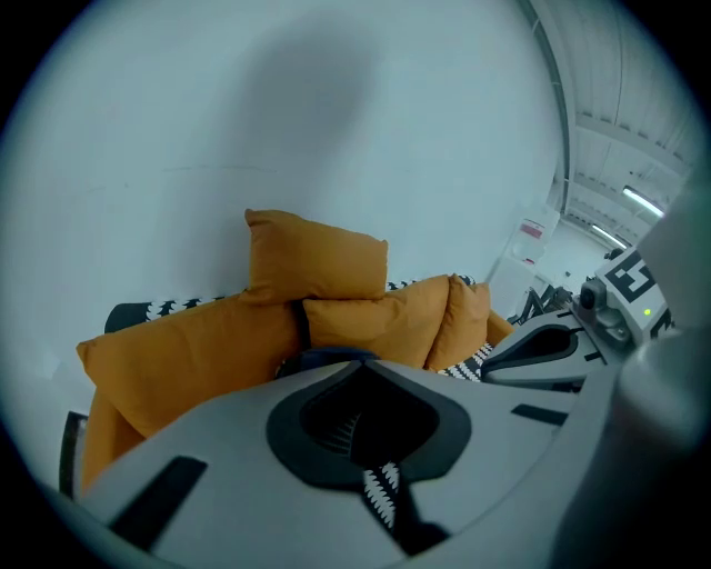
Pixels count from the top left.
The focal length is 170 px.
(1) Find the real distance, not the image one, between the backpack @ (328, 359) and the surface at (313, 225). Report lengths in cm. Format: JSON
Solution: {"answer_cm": 25.9}
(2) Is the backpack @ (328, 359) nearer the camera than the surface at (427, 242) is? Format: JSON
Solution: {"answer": true}
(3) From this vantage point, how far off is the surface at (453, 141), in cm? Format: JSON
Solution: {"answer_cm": 41.8}
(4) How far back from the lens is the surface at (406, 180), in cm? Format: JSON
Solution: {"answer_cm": 42.6}
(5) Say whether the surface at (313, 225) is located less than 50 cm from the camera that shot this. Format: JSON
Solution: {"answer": true}
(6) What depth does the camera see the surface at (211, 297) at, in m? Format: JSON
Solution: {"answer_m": 0.338}
